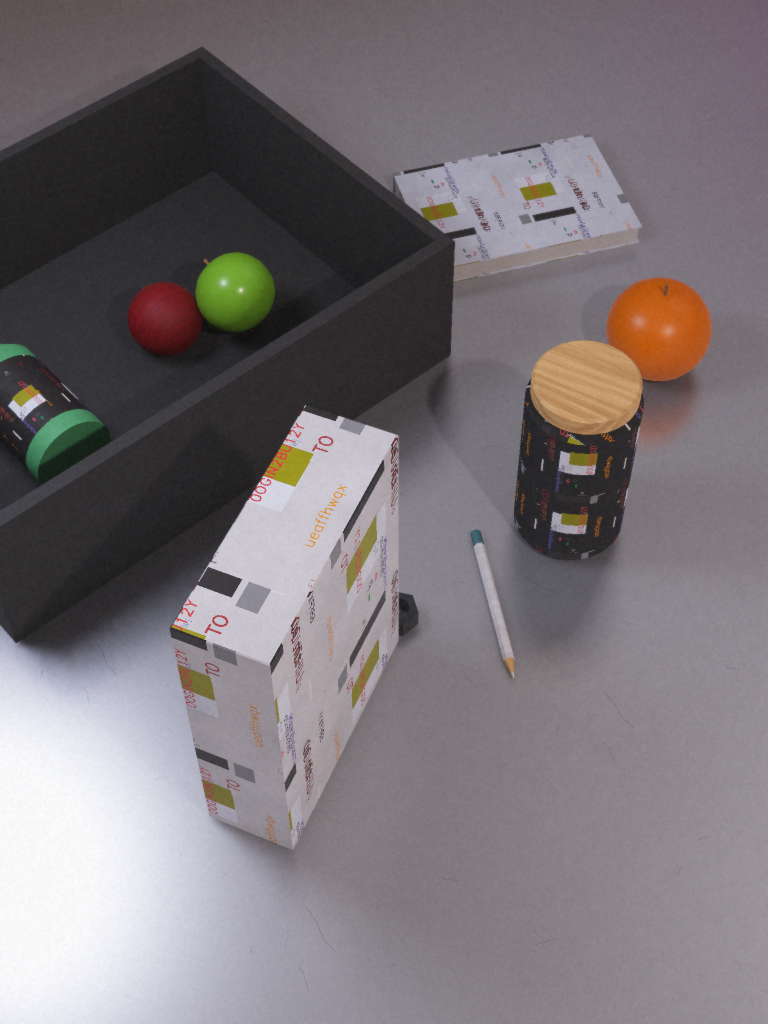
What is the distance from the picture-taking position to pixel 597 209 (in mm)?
1308

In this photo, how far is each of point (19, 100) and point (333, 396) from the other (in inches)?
19.14

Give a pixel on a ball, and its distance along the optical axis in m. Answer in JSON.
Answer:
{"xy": [164, 319], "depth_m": 1.191}

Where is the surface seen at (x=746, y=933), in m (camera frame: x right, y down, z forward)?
(0.217, 0.253, 0.953)

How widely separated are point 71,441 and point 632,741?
43.9 cm

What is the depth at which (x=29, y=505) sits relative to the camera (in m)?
1.000

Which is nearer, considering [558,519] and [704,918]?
[704,918]

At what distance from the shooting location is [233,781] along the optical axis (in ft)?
3.096

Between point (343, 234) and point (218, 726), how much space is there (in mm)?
490

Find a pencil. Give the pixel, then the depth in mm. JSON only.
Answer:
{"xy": [493, 600], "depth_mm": 1090}

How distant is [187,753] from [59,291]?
0.436 meters

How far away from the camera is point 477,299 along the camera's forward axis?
50.09 inches

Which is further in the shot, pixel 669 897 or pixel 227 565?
pixel 669 897

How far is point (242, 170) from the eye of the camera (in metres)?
1.319

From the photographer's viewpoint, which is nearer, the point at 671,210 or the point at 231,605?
the point at 231,605

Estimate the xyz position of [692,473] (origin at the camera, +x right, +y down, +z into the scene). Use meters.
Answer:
(0.226, -0.028, 1.164)

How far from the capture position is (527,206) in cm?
131.1

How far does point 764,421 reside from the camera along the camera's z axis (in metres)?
1.194

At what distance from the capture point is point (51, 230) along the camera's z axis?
1276 millimetres
